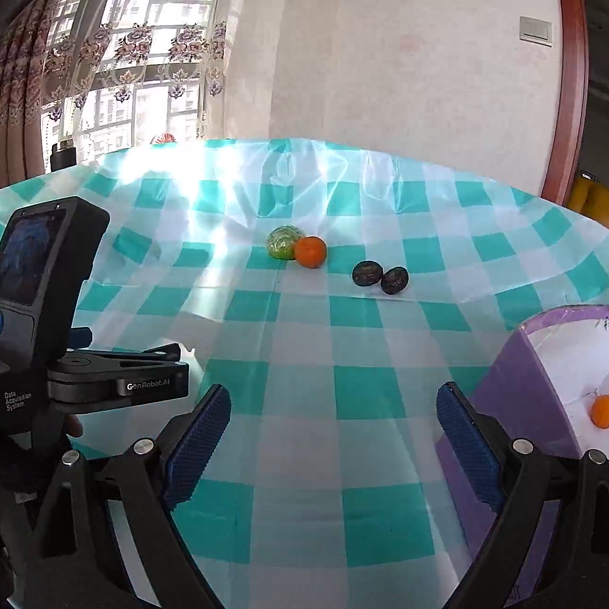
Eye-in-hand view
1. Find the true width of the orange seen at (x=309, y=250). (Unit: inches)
1.7 in
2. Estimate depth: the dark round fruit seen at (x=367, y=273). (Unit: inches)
14.0 in
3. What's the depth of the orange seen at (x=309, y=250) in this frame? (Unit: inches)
14.8 in
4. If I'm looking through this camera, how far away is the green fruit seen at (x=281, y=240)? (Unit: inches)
15.4 in
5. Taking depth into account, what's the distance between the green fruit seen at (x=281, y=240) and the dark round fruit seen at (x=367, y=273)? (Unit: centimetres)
13.2 cm
